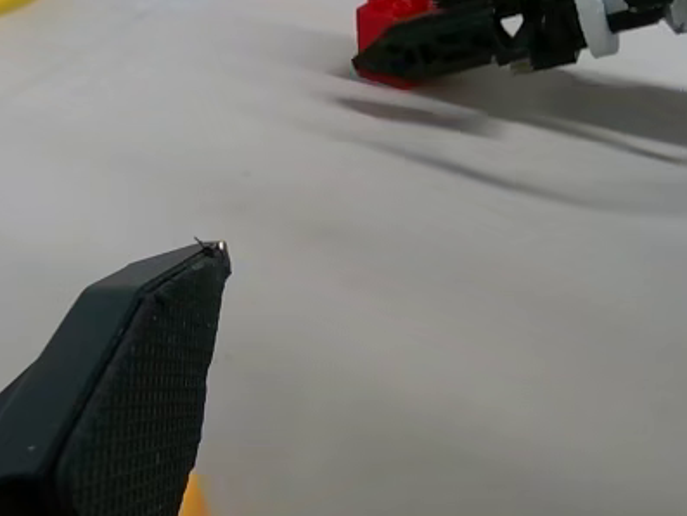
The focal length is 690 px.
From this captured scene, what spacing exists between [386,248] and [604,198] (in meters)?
0.09

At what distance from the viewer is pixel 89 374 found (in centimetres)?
6.7

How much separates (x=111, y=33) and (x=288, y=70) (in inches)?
5.06

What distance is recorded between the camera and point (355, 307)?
0.736 feet

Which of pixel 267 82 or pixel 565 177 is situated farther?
pixel 267 82

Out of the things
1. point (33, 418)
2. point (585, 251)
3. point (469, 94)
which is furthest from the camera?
point (469, 94)

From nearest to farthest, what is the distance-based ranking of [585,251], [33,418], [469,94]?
[33,418] → [585,251] → [469,94]

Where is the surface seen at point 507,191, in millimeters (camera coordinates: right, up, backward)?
(66, 27, -270)

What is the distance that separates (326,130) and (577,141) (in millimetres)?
113

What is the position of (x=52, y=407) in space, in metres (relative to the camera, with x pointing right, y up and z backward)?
(-0.026, -0.013, -0.064)

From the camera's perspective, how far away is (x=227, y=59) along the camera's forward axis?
37.4 cm

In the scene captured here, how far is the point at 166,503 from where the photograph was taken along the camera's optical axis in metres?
0.08

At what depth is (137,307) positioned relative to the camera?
0.08m

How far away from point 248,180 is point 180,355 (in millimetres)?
203

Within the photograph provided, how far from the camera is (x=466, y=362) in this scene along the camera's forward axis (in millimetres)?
203

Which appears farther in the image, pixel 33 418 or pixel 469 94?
pixel 469 94

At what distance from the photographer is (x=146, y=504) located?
0.07m

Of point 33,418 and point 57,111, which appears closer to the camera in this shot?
point 33,418

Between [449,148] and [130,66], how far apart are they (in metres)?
0.19

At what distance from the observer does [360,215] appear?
0.26 meters

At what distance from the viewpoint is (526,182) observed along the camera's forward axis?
274 mm

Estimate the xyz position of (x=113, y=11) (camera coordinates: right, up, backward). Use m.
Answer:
(-0.147, 0.159, -0.444)
